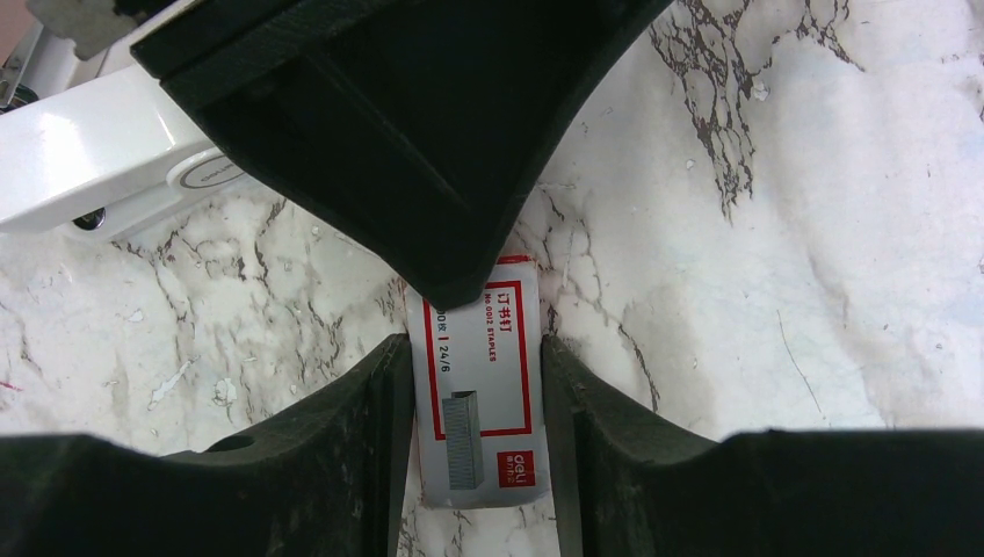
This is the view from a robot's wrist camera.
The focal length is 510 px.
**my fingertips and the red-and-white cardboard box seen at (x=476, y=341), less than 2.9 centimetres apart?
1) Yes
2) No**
1

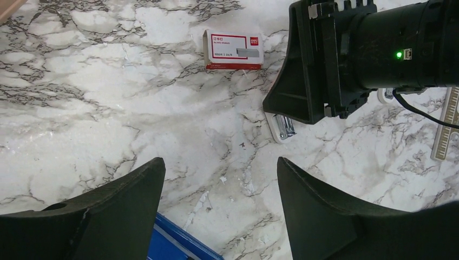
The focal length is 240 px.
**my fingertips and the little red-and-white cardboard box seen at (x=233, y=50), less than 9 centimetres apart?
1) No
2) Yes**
1

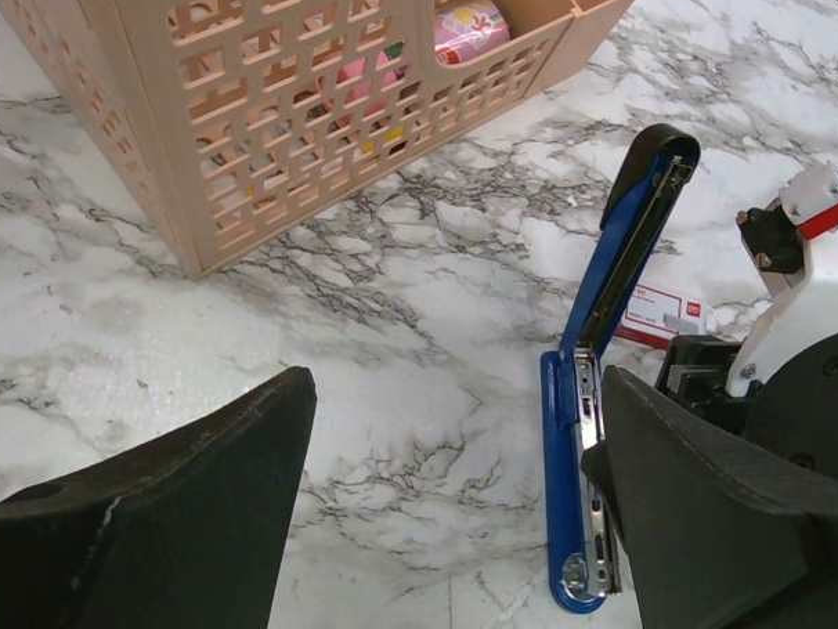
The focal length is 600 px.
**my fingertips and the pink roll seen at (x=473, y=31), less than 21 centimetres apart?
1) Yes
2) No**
2

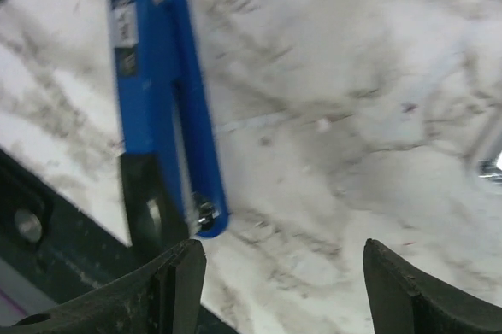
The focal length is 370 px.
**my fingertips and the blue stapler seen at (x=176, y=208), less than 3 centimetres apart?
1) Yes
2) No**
2

